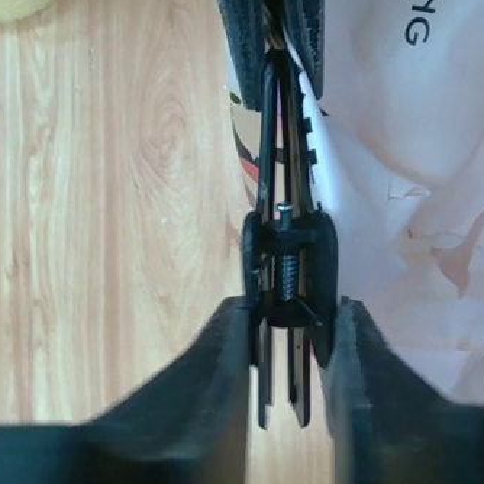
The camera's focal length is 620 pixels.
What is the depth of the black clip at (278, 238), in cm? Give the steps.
Actual span ~ 2.1 cm
Edge pixels: (242, 238), (335, 238)
Span in the image = 335 - 242 = 93 px
Distance = focal length * actual span / span in the image = 620 * 2.1 / 93 = 14.0 cm
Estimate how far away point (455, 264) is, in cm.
18.6
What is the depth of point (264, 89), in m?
0.14
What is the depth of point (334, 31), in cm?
15.5
